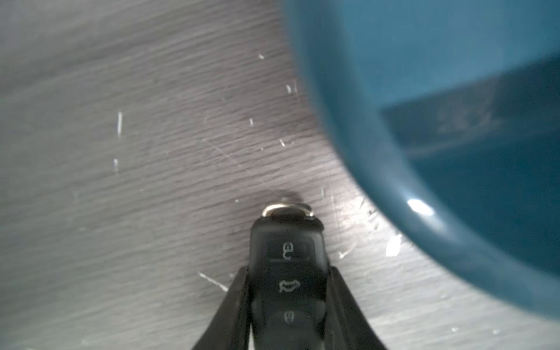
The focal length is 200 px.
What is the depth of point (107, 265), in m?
0.094
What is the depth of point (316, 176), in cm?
8.9
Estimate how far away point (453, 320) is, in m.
0.099
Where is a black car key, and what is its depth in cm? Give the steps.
Pixel: (288, 261)
Opposite edges: (248, 276), (327, 276)
Span in the image = 327 − 248 = 79 px
Physical span ≈ 3.2 cm
Distance = focal length × physical span / span in the image = 200 × 3.2 / 79 = 8.1 cm
